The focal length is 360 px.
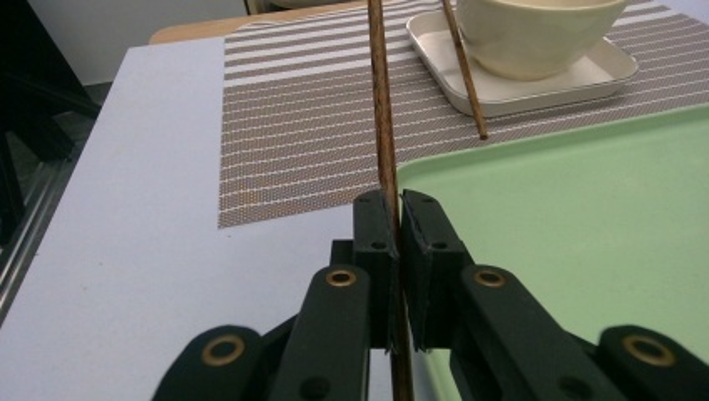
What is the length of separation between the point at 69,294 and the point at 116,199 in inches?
2.56

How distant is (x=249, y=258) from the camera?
196mm

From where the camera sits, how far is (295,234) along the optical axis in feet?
0.673

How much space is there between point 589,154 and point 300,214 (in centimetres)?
18.8

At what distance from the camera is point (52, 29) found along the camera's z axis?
1.163 m

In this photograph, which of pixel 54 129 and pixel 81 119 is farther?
pixel 81 119

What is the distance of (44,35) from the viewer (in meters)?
0.989

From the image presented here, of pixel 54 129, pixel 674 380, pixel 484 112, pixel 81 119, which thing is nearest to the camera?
pixel 674 380

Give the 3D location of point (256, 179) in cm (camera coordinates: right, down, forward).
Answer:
(-6.4, -1.4, 23.4)

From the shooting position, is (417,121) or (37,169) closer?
(417,121)

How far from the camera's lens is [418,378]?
5.95 inches

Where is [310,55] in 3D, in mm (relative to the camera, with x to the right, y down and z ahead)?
(-42, -135, 337)

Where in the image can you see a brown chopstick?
(380, 101)

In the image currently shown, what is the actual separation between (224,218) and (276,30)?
24.5 cm

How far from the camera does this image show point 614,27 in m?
0.347

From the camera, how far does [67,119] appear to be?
1271mm

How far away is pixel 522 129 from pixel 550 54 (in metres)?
0.055

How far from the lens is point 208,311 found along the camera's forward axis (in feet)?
0.582
